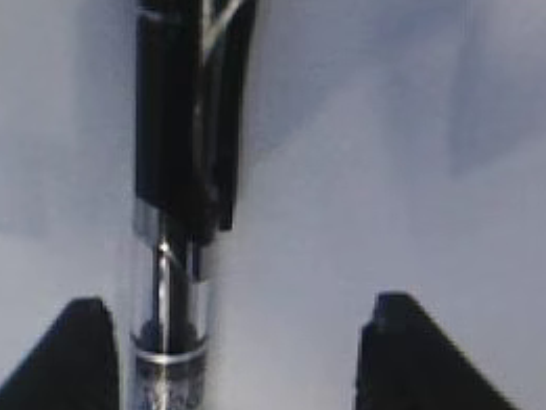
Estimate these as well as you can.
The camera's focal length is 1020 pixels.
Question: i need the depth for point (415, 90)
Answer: roughly 5.8 inches

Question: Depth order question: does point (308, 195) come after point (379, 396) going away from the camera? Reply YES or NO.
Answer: YES

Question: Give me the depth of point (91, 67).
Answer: roughly 5.7 inches

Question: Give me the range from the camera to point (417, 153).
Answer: roughly 5.9 inches

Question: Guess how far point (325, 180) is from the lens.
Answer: roughly 6.0 inches

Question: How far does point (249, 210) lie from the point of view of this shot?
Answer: roughly 6.1 inches

